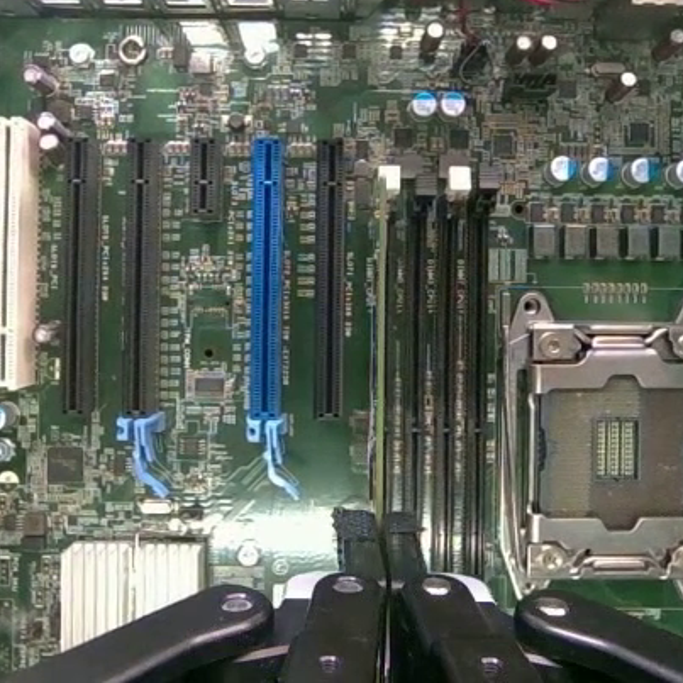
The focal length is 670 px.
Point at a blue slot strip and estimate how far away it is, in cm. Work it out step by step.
Location: (265, 370)
Endpoints: (257, 138), (272, 483)
Span in pixels = sqrt((272 - 257)^2 + (483 - 138)^2) = 345 px
True span ≈ 11.0 cm
Depth = focal length * true span / span in pixels = 670 * 11.0 / 345 = 21.4 cm
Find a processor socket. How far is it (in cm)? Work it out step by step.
Location: (619, 466)
Endpoints: (620, 576), (628, 324)
Span in pixels = sqrt((628 - 620)^2 + (576 - 324)^2) = 252 px
True span ≈ 8.4 cm
Depth = focal length * true span / span in pixels = 670 * 8.4 / 252 = 22.3 cm
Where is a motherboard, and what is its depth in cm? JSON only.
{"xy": [431, 268], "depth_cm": 22.4}
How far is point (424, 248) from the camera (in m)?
0.223
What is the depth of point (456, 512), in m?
0.222
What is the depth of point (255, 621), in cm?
8.6
